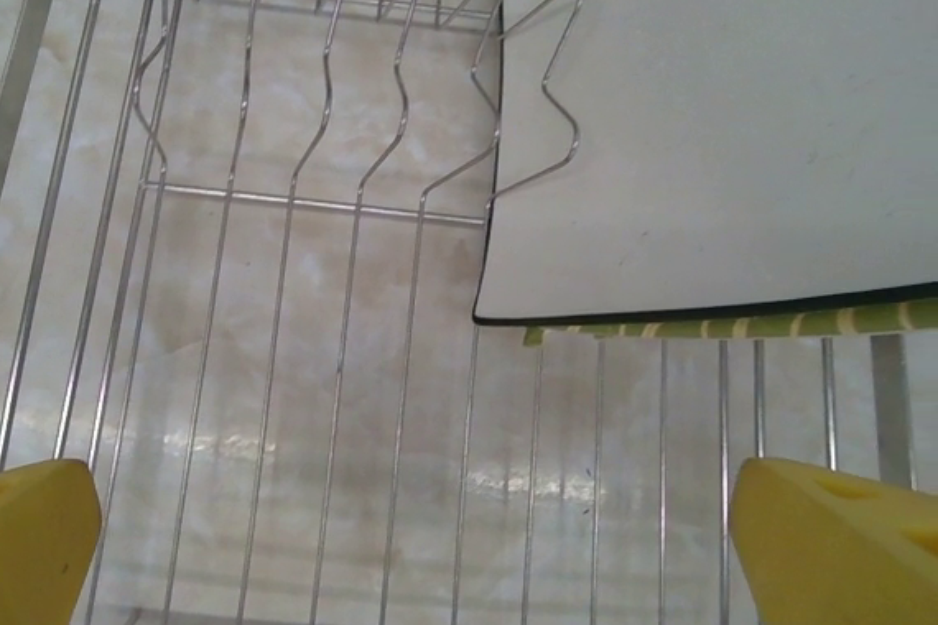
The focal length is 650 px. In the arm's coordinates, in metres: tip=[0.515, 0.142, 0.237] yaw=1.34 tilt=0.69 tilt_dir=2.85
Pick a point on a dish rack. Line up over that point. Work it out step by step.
Dish rack: pixel (297, 201)
Going straight down, the gripper lands at: (389, 432)
Error right in the image ≈ -0.047 m
Error up in the image ≈ 0.113 m
Image right, in the arm's axes = (cos(yaw), sin(yaw)) = (cos(1.34), sin(1.34)) = (0.229, 0.973)
Image up, in the arm's axes = (-sin(yaw), cos(yaw)) = (-0.973, 0.229)
Move = error right × image right + error up × image up = -0.047 × (0.229, 0.973) + 0.113 × (-0.973, 0.229) = (-0.121, -0.020) m
New position = tip + move = (0.515, 0.142) + (-0.121, -0.020) = (0.394, 0.122) m
Length of the move = √((-0.121)² + (-0.020)²) = 0.123 m
Lined up already (within 0.02 m)? 0.123 ≥ 0.02, so no
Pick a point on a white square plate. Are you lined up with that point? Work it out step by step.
White square plate: pixel (708, 92)
Going straight down, the gripper lands at: (389, 432)
Error right in the image ≈ 0.104 m
Error up in the image ≈ 0.114 m
Image right, in the arm's axes = (cos(yaw), sin(yaw)) = (cos(1.34), sin(1.34)) = (0.229, 0.973)
Image up, in the arm's axes = (-sin(yaw), cos(yaw)) = (-0.973, 0.229)
Move = error right × image right + error up × image up = 0.104 × (0.229, 0.973) + 0.114 × (-0.973, 0.229) = (-0.087, 0.127) m
New position = tip + move = (0.515, 0.142) + (-0.087, 0.127) = (0.428, 0.269) m
Length of the move = √((-0.087)² + 0.127²) = 0.154 m
Lined up (within 0.02 m)? 0.154 ≥ 0.02, so no
